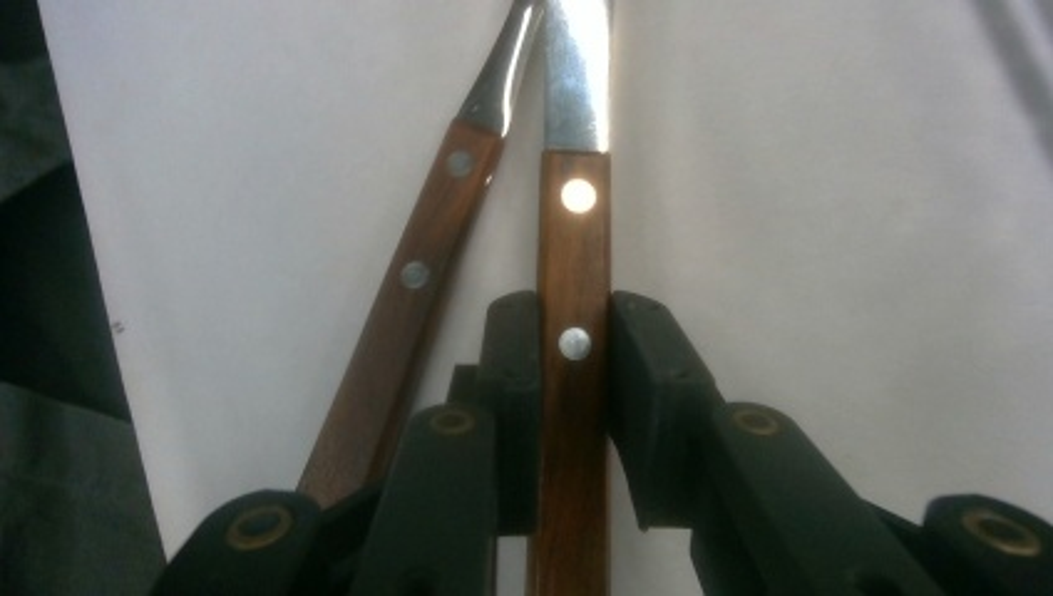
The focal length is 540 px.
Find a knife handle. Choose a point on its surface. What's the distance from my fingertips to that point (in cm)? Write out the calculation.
Where the fingertips would meet: pixel (568, 339), depth ≈ 11.2 cm
Knife handle: pixel (356, 440), depth ≈ 11.1 cm
Forward = object depth - fingertip depth = 11.1 - 11.2 = -0.1 cm
Right of the fingertips ≈ -4.4 cm
Down from the fingertips ≈ 2.1 cm
Total distance = sqrt(forward^2 + right^2 + down^2) = sqrt((-0.1)^2 + (-4.4)^2 + 2.1^2) = 4.9 cm
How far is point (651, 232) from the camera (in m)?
0.126
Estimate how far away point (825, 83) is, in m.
0.128
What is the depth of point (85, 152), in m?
0.136
